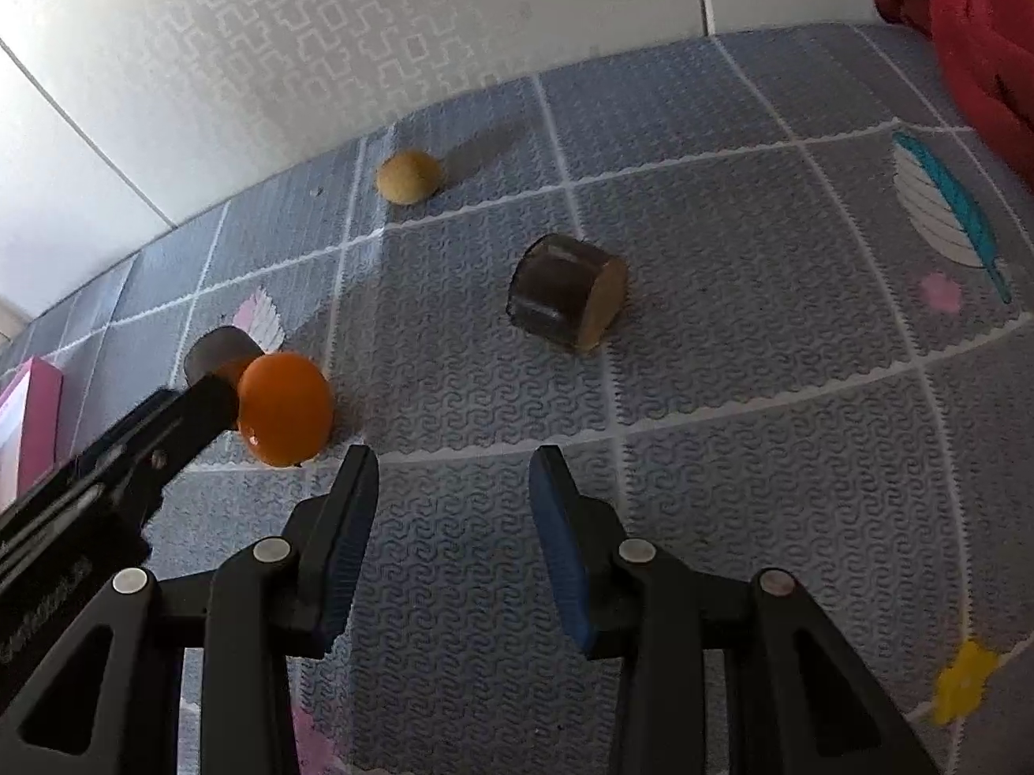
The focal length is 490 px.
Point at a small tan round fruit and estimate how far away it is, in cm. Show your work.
Location: (408, 178)
Endpoints: (383, 197), (433, 157)
Span in pixels = √((433 - 383)² + (197 - 157)²) = 64 px
Physical span ≈ 2.9 cm
Depth = focal length × physical span / span in pixels = 490 × 2.9 / 64 = 22.2 cm
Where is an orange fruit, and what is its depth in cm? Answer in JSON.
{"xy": [285, 396], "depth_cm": 15.3}
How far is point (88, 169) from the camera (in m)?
0.272
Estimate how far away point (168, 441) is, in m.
0.120
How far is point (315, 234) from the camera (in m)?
0.239
